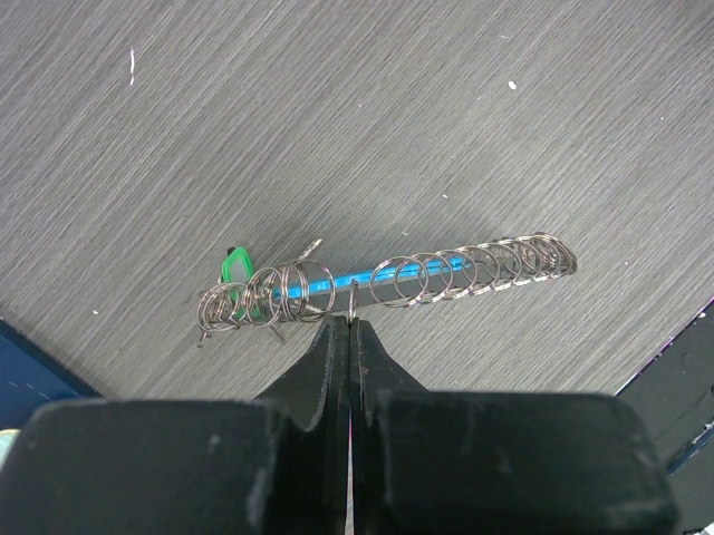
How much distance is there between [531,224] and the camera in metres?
0.278

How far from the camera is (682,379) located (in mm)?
285

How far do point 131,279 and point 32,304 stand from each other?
0.069 m

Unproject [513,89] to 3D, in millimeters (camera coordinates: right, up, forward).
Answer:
(97, 113, 272)

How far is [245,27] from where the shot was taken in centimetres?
27.1

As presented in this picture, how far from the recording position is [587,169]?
0.275 metres

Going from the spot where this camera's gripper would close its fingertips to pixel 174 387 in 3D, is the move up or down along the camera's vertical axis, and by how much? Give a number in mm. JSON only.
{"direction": "down", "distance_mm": 60}

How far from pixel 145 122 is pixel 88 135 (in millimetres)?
38

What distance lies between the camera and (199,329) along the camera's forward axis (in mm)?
286

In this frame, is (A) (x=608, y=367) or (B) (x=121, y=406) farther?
(A) (x=608, y=367)

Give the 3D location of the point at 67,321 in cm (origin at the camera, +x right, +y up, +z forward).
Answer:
(-19.2, -3.4, 28.7)

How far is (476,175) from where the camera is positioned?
276 millimetres

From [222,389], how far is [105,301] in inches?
3.79

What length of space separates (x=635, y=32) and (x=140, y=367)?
0.381 metres

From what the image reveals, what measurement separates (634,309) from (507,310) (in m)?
0.083

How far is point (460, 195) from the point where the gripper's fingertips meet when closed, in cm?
15.9

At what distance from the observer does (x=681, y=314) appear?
28.2 cm

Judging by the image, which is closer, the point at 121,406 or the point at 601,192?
the point at 121,406

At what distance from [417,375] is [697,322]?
185 millimetres

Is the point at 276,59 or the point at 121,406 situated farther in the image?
the point at 276,59

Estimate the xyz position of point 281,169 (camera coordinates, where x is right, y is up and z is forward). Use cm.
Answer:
(-4.8, 6.3, 27.8)

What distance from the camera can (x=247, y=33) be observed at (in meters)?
0.272

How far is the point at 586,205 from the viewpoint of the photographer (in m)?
0.277

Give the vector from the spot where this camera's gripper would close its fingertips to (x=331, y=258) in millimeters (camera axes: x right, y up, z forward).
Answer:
(-13, 26, 132)

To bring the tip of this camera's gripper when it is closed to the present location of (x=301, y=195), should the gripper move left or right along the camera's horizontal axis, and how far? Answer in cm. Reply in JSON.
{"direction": "left", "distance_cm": 3.2}
